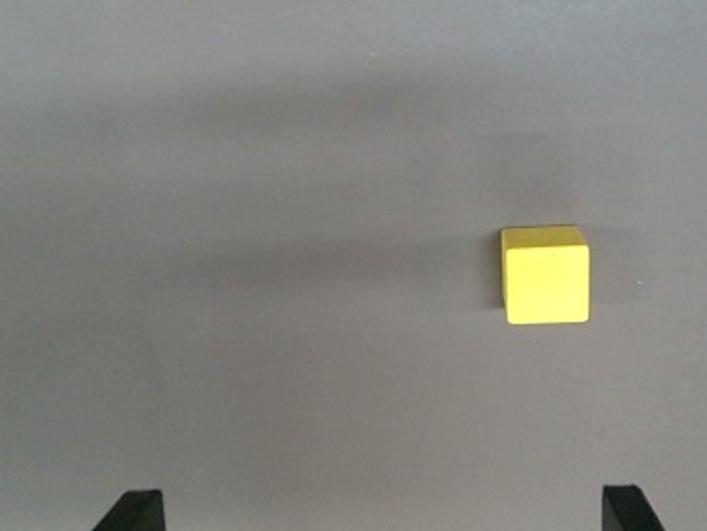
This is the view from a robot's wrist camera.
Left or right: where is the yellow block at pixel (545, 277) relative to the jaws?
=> right
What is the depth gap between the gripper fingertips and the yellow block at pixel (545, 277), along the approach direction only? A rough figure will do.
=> roughly 286 mm
